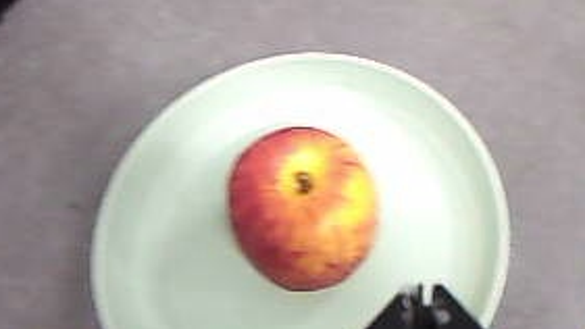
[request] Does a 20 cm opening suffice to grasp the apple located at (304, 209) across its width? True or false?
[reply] True
